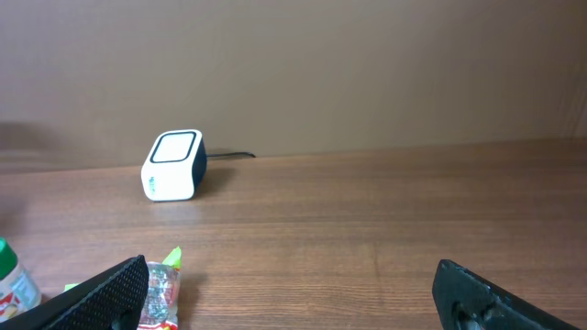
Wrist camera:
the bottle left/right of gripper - left
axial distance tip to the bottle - 6 inches
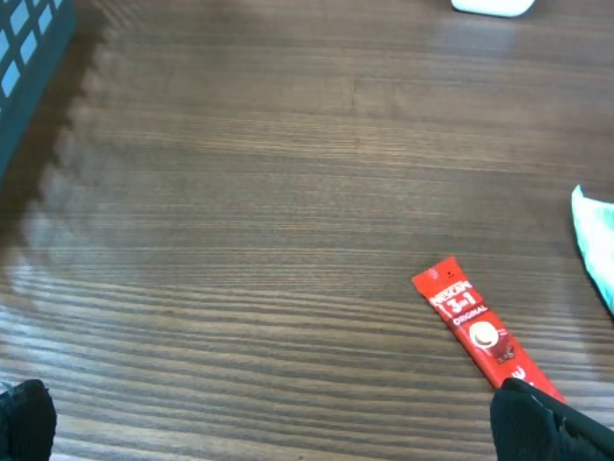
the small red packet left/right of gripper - right
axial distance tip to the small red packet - 6 inches
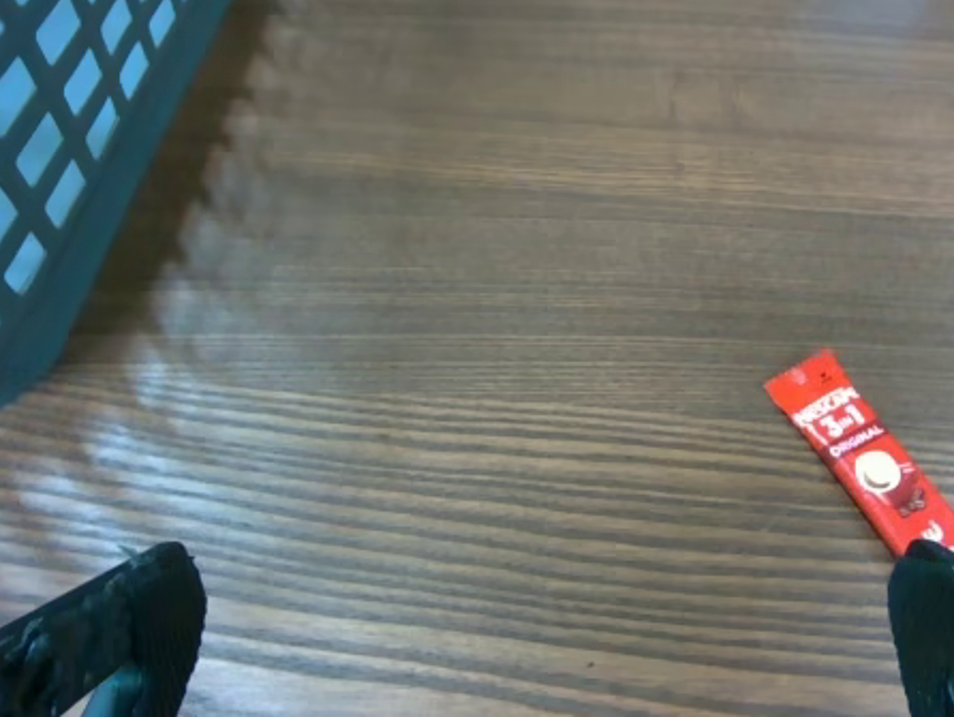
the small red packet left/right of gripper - right
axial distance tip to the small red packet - 6 inches
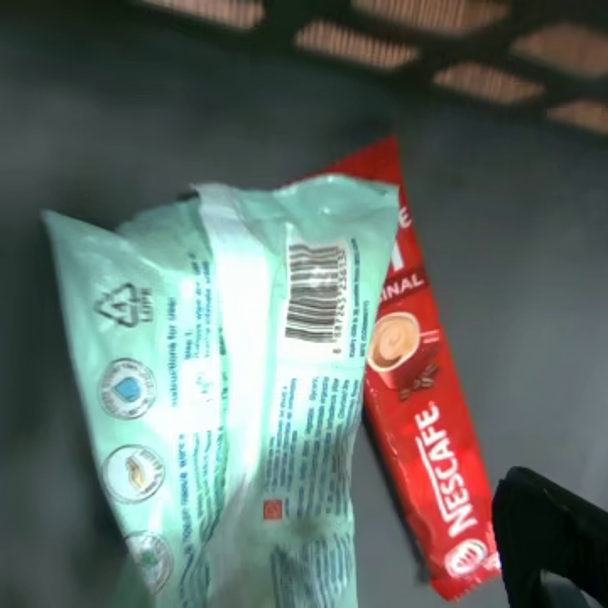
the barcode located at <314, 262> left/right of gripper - right
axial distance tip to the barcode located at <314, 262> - 2 inches
